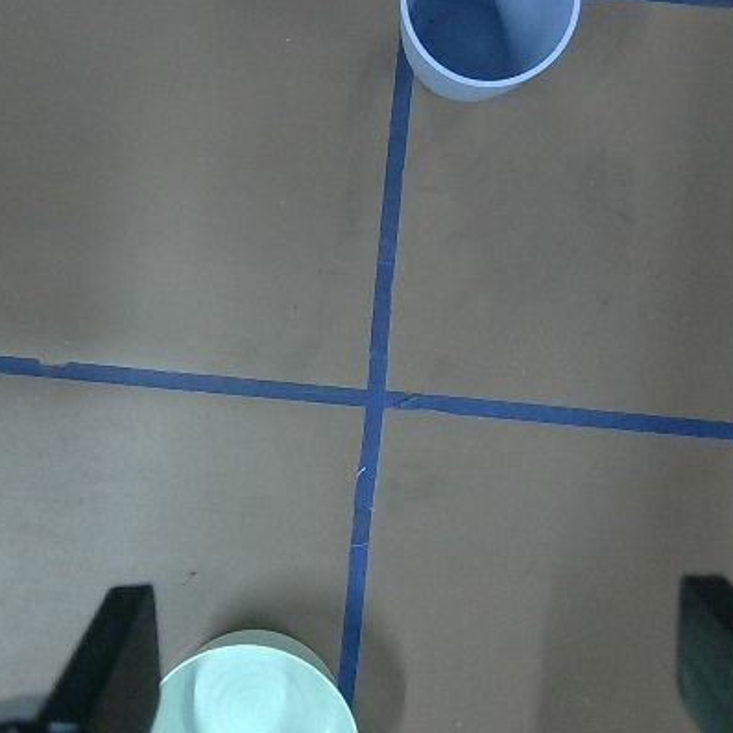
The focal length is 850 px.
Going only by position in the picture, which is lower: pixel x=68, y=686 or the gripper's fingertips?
pixel x=68, y=686
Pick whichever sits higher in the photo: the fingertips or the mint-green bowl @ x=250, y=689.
the fingertips
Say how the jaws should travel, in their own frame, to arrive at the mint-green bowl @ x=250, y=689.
left: 7.0 cm, then down: 19.9 cm, then forward: 31.0 cm
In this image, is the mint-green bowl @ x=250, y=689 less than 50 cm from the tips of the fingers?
yes
